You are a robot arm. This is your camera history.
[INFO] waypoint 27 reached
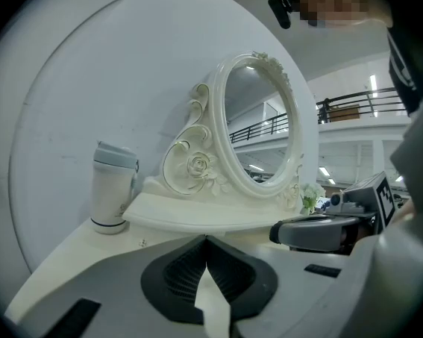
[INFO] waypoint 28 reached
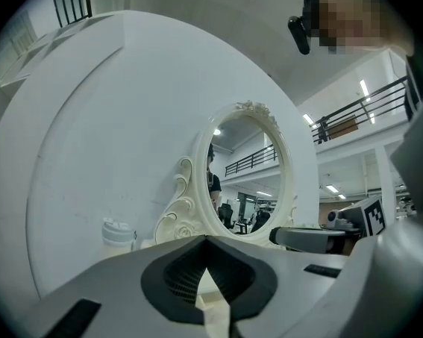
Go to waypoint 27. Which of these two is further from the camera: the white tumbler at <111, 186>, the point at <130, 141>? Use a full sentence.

Between the point at <130, 141> and the white tumbler at <111, 186>, the one that lies farther from the camera is the point at <130, 141>.

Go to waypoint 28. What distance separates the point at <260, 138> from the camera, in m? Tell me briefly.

The point at <260, 138> sits 0.598 meters from the camera.

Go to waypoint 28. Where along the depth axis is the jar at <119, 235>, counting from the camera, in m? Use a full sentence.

The estimated depth of the jar at <119, 235> from the camera is 0.196 meters.

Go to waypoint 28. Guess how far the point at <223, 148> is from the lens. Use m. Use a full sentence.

Seen from the camera, the point at <223, 148> lies at a depth of 0.476 meters.

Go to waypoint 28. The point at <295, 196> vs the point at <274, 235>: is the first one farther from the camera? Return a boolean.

True

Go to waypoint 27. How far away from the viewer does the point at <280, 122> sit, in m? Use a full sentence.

The point at <280, 122> has a depth from the camera of 0.530 meters.

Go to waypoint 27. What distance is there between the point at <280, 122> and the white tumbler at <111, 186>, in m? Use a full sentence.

A string stretched from the point at <280, 122> to the white tumbler at <111, 186> would measure 0.721 meters.

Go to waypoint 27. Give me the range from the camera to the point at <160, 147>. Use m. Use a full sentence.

The z-distance from the camera to the point at <160, 147> is 0.301 meters.

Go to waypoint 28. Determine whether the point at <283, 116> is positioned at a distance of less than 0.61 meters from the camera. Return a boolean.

False

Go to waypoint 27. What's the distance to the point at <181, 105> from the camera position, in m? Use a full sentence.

The estimated depth of the point at <181, 105> from the camera is 0.323 meters.

